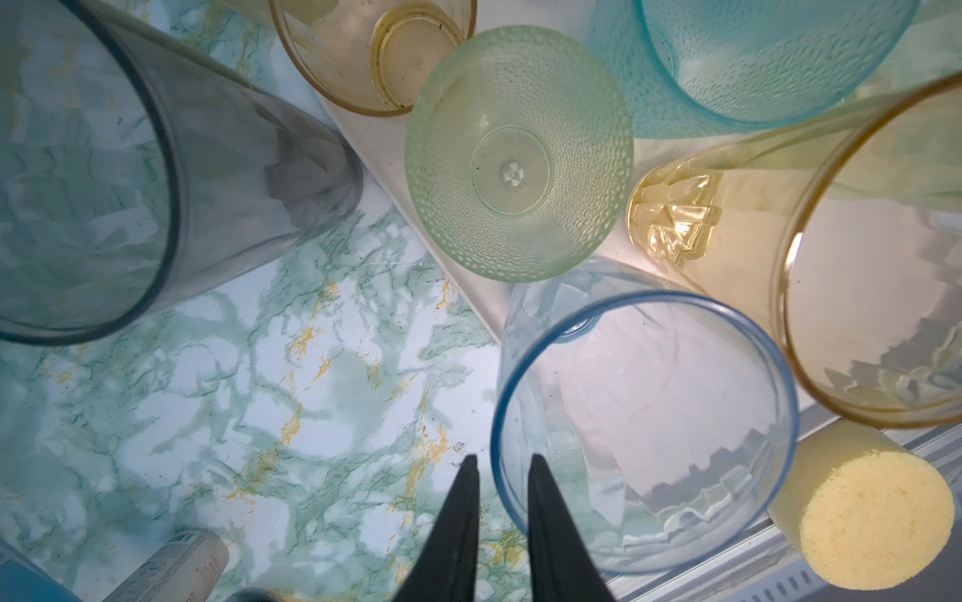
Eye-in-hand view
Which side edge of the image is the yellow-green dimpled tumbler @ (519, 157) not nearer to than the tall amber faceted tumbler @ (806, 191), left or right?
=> Right
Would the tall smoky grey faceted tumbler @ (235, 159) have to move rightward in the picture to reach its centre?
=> Yes
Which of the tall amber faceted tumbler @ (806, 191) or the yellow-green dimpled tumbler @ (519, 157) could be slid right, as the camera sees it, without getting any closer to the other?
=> The tall amber faceted tumbler
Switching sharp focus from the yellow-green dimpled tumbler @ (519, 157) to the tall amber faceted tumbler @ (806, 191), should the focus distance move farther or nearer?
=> Nearer
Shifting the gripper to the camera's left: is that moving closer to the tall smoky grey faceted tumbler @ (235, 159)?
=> Yes
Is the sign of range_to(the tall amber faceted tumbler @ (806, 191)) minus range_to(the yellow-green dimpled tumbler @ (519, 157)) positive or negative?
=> Negative
